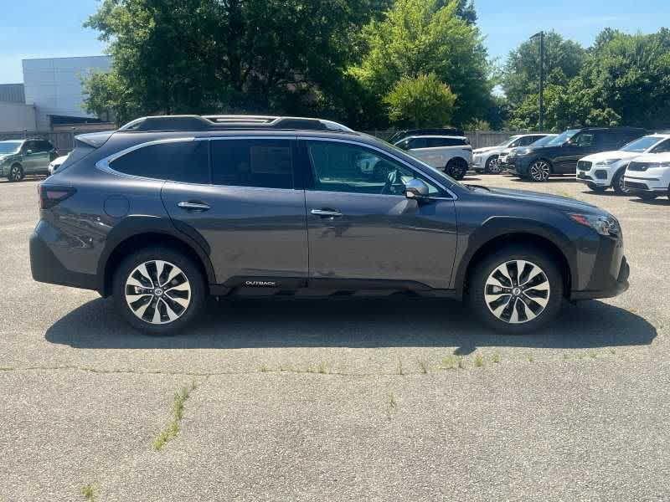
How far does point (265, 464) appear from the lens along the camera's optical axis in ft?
12.3

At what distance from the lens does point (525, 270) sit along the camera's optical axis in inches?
235

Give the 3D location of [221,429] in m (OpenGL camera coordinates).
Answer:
(-0.66, -1.05, -4.18)

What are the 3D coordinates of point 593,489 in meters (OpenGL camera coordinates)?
(1.26, -1.17, -3.49)

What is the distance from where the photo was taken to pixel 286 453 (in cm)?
388

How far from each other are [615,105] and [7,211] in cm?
4110

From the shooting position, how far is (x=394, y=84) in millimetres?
38969

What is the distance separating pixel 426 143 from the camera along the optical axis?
26.4 meters

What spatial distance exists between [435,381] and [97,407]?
224 cm

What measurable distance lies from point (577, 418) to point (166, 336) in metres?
3.39

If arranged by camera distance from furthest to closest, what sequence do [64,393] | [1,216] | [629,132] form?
[629,132], [1,216], [64,393]

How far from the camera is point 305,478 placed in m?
3.60

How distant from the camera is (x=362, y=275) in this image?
5973mm

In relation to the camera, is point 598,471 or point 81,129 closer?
point 598,471

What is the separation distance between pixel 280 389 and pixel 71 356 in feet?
6.10

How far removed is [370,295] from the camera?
6039 millimetres

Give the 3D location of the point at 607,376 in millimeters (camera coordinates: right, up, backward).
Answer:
(1921, -888, -5039)

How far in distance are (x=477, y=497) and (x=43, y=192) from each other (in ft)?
14.6

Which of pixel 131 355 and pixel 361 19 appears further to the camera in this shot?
pixel 361 19

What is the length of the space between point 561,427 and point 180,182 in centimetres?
362

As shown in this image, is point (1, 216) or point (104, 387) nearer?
point (104, 387)

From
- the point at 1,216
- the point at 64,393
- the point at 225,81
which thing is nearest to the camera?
the point at 64,393

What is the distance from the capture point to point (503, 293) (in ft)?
19.7
